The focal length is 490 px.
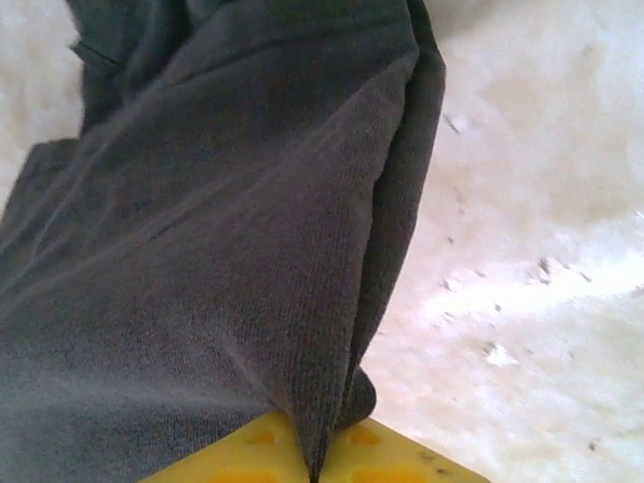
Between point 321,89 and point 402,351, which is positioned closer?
point 321,89

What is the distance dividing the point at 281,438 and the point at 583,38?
0.169 m

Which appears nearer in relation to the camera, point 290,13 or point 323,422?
point 323,422

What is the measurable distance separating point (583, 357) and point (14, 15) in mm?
409

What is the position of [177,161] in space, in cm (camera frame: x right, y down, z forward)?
(-6.1, -3.4, 20.7)

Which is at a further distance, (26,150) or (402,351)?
(26,150)

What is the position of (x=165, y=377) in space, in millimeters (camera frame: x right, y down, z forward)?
(-39, 34, 122)

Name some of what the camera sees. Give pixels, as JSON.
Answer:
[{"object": "grey t-shirt", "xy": [201, 237]}]

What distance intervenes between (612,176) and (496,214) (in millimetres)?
46

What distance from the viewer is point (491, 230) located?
0.217 meters

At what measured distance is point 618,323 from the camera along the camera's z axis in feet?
0.668

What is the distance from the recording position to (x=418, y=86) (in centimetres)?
17.5

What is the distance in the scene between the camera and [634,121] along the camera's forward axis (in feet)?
0.569

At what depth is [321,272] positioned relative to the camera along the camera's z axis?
0.105m

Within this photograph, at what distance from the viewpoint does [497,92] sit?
194mm

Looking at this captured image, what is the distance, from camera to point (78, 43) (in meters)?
0.284

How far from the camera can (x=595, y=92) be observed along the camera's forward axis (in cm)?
17.7
